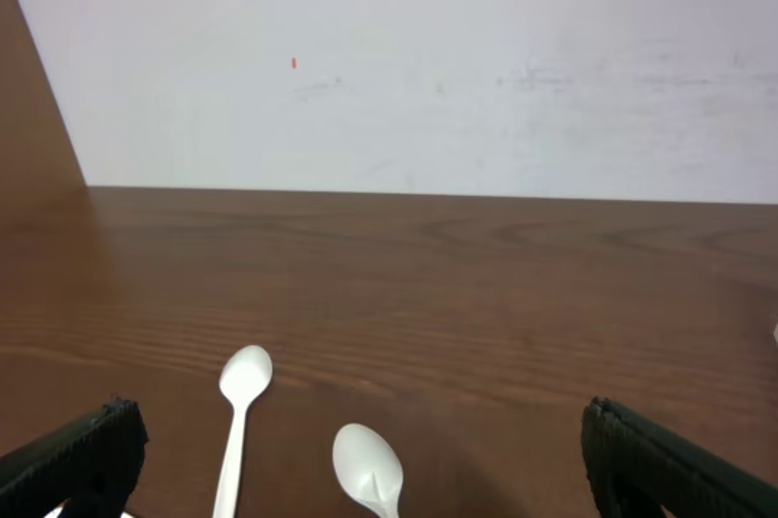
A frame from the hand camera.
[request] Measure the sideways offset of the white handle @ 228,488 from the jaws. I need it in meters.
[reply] Left: 0.074 meters
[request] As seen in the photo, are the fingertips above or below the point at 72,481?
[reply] Above
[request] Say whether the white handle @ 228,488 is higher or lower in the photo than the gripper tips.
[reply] Lower
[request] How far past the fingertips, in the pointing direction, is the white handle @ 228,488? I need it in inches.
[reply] 4.4 inches
